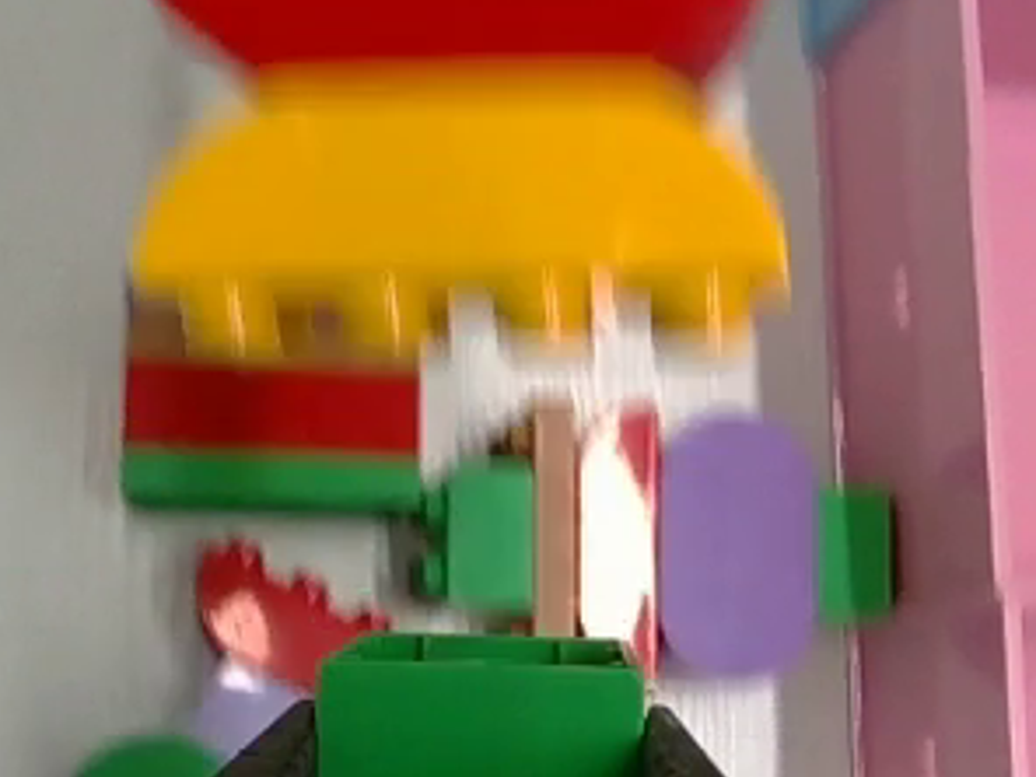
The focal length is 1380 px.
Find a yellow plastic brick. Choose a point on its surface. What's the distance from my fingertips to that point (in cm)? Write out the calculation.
Where the fingertips would meet: at (481, 740), depth ≈ 14.9 cm
Yellow plastic brick: at (551, 183), depth ≈ 12.9 cm
Forward = object depth − fingertip depth = 12.9 − 14.9 = -2.0 cm
Right of the fingertips ≈ 0.7 cm
Down from the fingertips ≈ -5.4 cm
Distance = √(forward² + right² + down²) = √((-2.0)² + 0.7² + (-5.4)²) = 5.8 cm
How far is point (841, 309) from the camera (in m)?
0.358
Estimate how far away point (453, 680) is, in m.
0.131
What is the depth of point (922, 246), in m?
0.313
